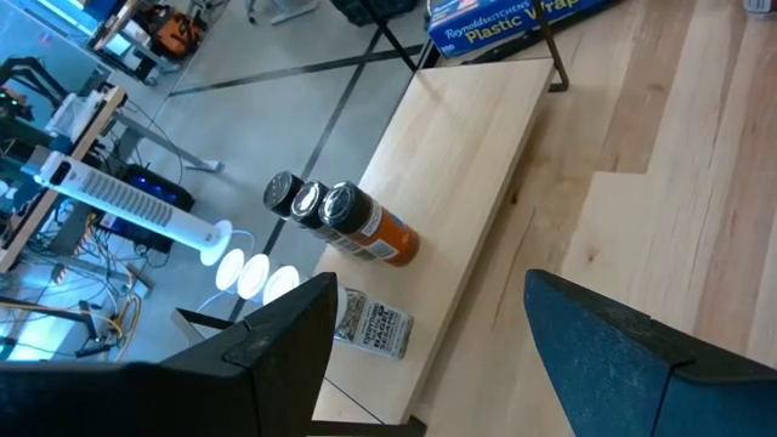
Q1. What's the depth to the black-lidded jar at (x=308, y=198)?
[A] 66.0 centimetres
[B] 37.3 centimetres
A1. B

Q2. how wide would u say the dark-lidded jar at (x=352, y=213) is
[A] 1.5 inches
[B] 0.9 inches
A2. A

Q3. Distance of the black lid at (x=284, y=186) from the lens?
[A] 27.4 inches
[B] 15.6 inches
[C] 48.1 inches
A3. B

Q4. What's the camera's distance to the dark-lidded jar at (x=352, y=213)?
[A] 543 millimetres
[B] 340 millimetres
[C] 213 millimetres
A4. B

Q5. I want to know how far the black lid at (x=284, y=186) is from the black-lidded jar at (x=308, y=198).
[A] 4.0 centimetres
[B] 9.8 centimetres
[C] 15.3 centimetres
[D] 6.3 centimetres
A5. A

